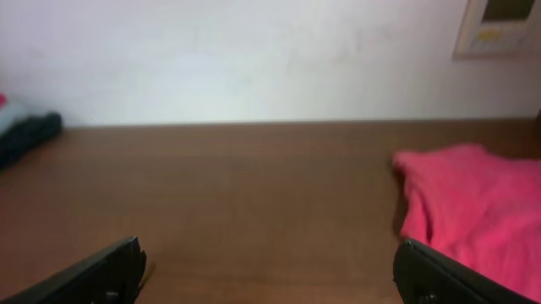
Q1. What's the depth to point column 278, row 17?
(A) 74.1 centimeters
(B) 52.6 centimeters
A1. B

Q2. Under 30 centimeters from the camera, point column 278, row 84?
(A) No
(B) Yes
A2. A

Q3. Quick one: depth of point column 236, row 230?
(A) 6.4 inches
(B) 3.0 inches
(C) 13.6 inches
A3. C

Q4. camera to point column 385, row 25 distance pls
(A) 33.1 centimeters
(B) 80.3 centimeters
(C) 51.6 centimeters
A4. C

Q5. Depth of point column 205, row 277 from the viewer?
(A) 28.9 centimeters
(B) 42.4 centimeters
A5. A

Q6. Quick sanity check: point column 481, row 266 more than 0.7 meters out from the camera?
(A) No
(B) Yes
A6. A

